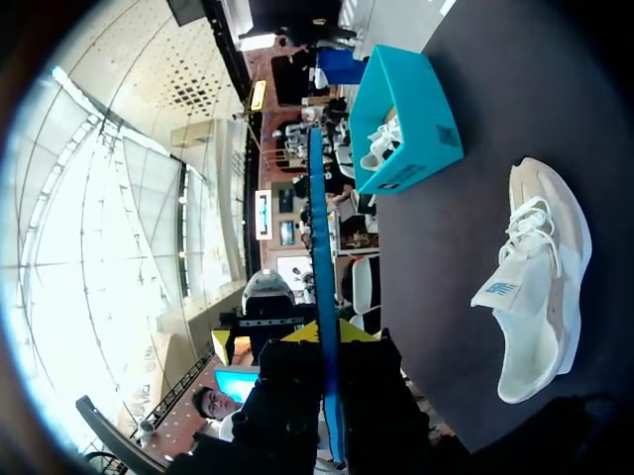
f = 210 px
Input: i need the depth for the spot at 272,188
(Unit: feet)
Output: 21.9 ft
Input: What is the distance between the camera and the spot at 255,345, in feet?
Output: 0.8 ft
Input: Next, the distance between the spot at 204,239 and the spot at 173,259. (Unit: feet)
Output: 4.2 ft
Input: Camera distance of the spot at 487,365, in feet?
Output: 0.8 ft
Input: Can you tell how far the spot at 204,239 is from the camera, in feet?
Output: 18.2 ft
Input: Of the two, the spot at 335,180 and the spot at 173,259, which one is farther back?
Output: The spot at 173,259
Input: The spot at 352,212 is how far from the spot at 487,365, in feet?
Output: 7.0 ft
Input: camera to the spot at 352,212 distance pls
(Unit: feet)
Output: 7.6 ft
